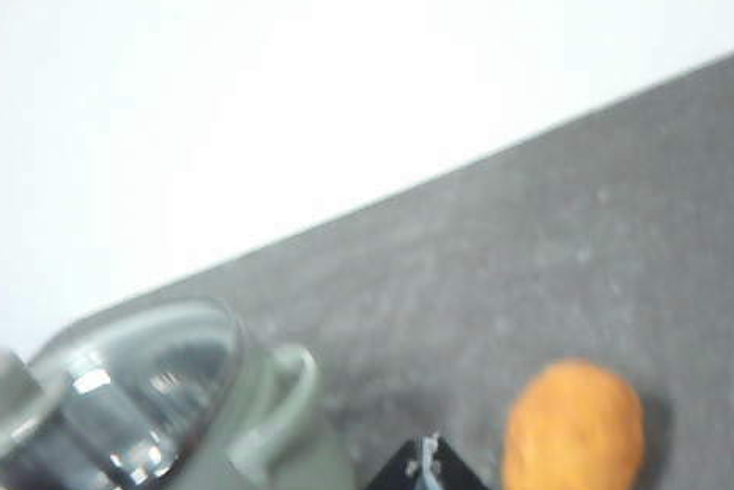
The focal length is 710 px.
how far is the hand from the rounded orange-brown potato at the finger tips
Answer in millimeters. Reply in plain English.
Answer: 205 mm away.
